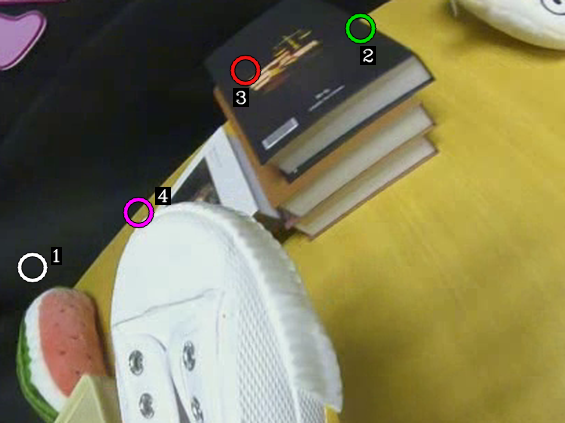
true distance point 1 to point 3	0.634 meters
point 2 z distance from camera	0.404 meters
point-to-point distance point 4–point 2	0.540 meters
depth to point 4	0.784 meters
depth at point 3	0.499 meters
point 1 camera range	0.818 meters
